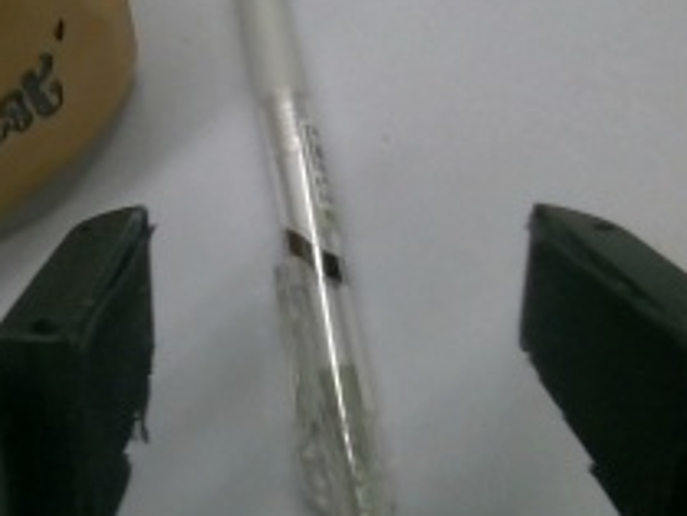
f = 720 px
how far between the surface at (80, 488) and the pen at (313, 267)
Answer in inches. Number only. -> 3.3
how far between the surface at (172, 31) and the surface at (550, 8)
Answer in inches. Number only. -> 3.6
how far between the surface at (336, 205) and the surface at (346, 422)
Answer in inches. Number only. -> 1.8
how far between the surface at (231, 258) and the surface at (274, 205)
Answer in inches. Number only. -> 0.6
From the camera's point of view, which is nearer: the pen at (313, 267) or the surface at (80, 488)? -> surface at (80, 488)
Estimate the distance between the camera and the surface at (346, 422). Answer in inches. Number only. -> 5.5
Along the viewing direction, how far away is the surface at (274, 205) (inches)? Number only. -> 6.0
